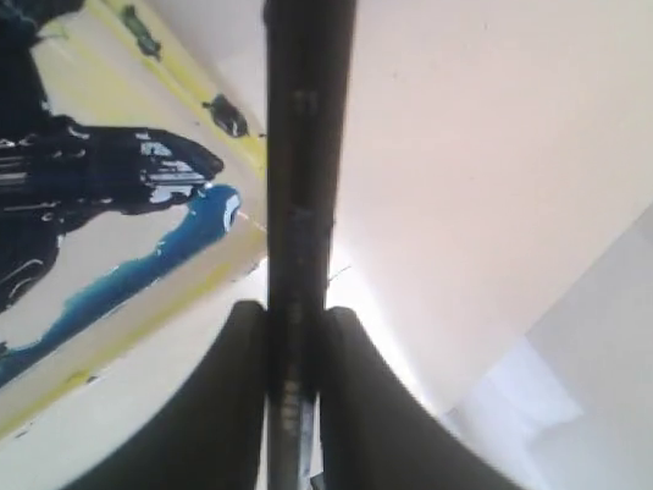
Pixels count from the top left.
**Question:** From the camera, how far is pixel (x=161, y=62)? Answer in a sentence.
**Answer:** In camera coordinates, pixel (x=161, y=62) has a depth of 5.5 inches.

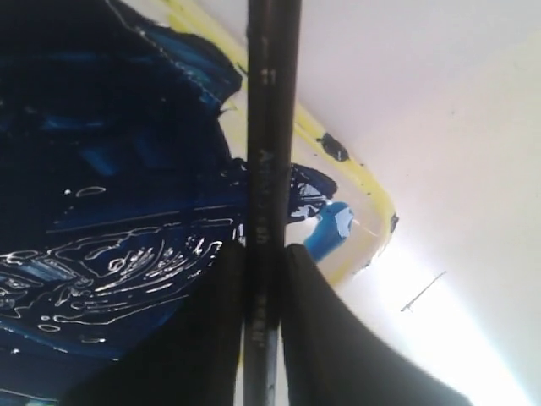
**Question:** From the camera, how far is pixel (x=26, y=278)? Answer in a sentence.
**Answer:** In camera coordinates, pixel (x=26, y=278) has a depth of 6.3 inches.

